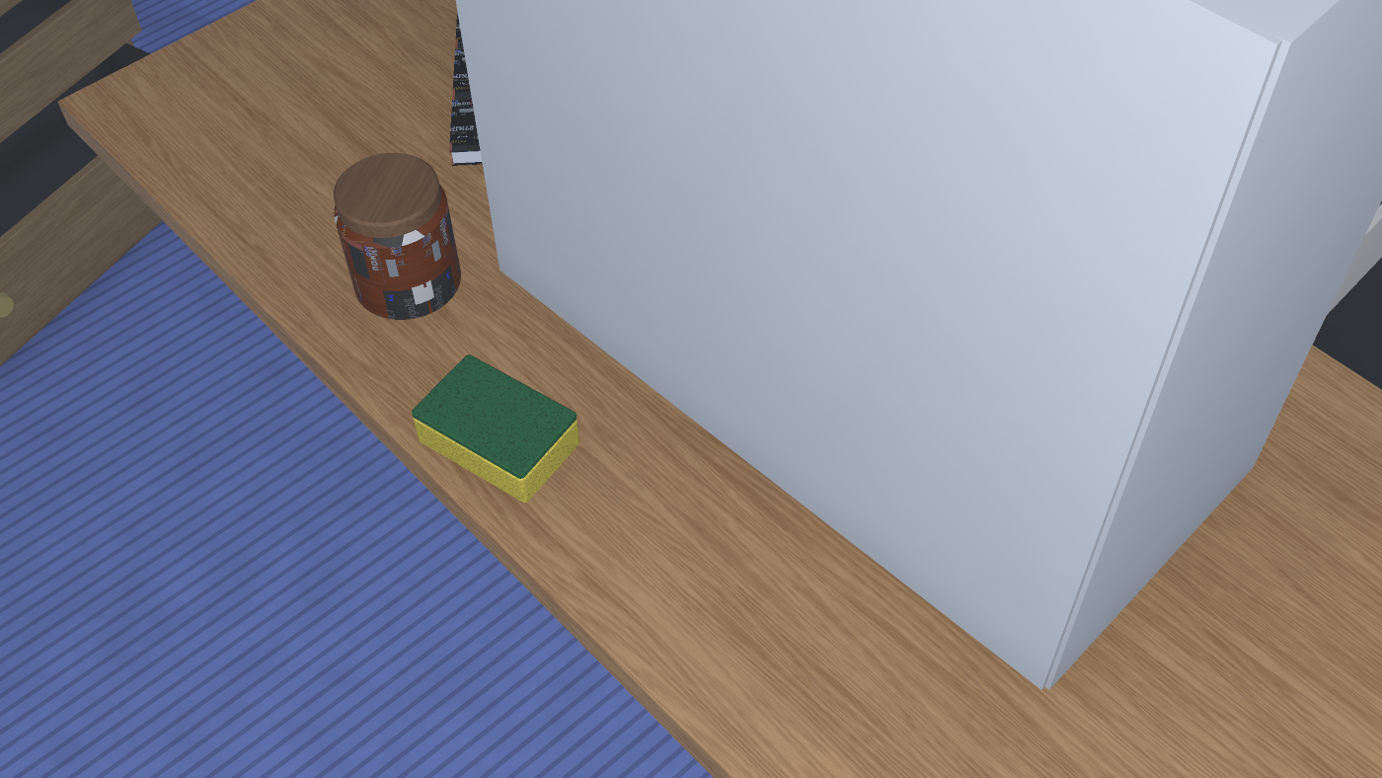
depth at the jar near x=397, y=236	107.1 centimeters.
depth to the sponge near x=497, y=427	103.2 centimeters.
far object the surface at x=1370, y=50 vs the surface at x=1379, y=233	The surface at x=1379, y=233.
